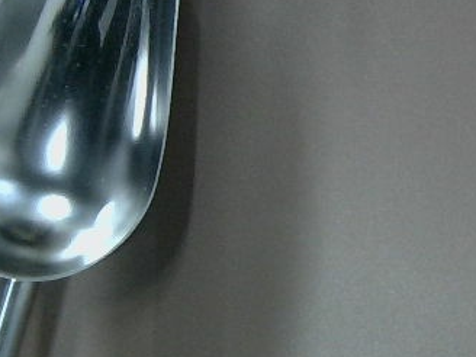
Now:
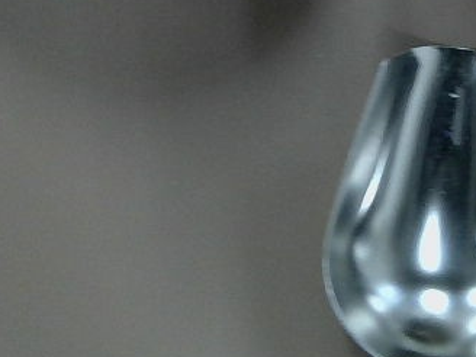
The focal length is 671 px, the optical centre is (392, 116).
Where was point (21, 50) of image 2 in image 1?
out of view
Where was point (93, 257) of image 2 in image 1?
out of view
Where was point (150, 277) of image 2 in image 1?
out of view
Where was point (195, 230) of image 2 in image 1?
out of view
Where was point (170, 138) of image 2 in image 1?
out of view
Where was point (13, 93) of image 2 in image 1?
out of view
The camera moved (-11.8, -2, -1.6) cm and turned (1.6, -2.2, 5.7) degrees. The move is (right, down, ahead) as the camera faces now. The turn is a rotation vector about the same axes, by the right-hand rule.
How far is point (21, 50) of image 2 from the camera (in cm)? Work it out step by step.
Match in image 1: out of view, so can't triangulate
Depth ≈ 35.1 cm
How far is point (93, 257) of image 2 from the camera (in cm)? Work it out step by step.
Match in image 1: out of view, so can't triangulate
Depth ≈ 35.4 cm
